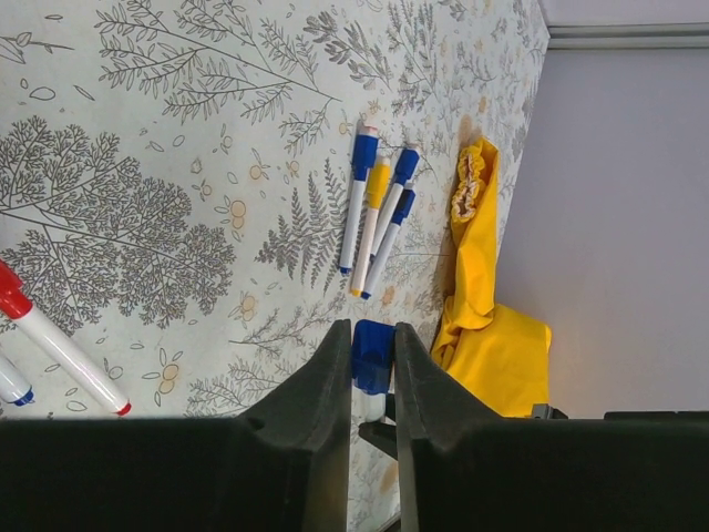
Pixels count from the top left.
The distance from the camera to the spot at pixel [106, 208] is twenty-one centimetres.
The distance from the camera to the spot at pixel [372, 283] is forty-one centimetres.
The distance from the camera to the spot at pixel [686, 340] is sixty-four centimetres.
The distance from the camera to the spot at pixel [258, 128] is twenty-seven centimetres.
